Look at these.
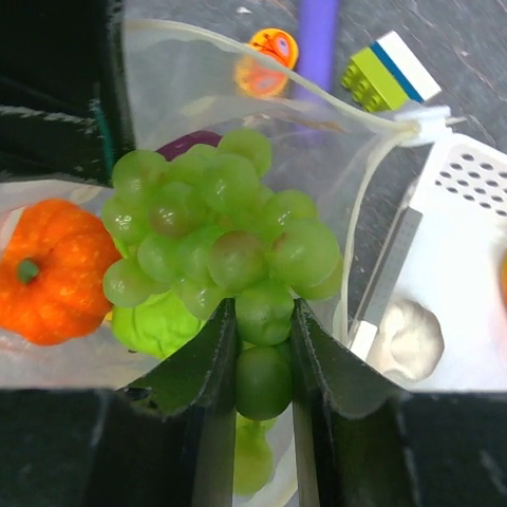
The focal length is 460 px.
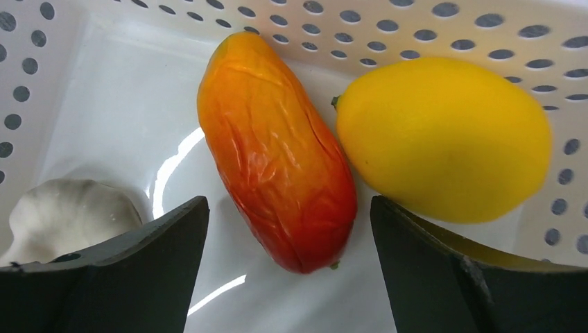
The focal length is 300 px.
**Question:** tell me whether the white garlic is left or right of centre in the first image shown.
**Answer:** Right

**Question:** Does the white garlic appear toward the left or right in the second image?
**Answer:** Left

